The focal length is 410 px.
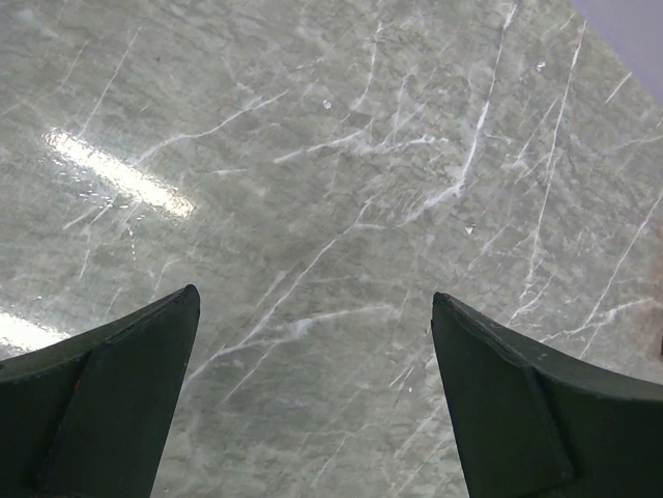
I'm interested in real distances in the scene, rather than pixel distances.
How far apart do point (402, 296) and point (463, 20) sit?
26.8 centimetres

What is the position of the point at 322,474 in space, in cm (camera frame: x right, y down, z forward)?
(-0.6, 18.2, 33.0)

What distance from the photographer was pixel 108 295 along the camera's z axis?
26.9 cm

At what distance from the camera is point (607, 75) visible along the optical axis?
1.523ft

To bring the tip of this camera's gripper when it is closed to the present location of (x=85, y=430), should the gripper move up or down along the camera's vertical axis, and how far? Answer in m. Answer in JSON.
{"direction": "down", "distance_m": 0.019}

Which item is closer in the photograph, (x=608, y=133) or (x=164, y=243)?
(x=164, y=243)

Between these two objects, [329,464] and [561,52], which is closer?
[329,464]

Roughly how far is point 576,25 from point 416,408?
0.444m

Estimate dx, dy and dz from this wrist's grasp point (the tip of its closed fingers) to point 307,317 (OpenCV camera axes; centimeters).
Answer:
(-1.2, 3.5, 17.4)

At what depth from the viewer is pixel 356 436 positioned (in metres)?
0.342

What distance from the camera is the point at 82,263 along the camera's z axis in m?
0.263

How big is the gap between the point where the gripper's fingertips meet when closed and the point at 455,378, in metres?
0.055

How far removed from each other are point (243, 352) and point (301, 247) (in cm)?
9.1

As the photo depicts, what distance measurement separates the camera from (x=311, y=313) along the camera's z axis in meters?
0.325

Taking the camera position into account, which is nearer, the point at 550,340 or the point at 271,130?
the point at 271,130

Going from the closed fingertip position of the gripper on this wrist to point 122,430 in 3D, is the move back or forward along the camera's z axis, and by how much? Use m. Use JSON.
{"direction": "back", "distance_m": 0.053}

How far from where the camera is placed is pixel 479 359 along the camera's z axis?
0.336 feet

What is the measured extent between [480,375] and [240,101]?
26.7 cm

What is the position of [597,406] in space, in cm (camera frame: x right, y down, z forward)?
(3.8, 2.2, 5.7)

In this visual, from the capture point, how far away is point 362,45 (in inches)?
13.41

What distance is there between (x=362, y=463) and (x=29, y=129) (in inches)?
13.69

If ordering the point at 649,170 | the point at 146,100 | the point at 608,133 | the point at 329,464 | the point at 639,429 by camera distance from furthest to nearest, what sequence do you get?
the point at 649,170
the point at 608,133
the point at 329,464
the point at 146,100
the point at 639,429

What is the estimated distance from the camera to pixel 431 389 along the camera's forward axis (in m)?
0.371

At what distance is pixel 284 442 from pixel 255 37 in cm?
31.3

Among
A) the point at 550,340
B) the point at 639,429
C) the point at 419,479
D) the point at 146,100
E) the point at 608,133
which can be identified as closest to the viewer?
the point at 639,429

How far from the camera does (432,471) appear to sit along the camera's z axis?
0.372 metres

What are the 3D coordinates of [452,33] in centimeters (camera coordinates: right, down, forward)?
(11.5, -20.4, 37.7)
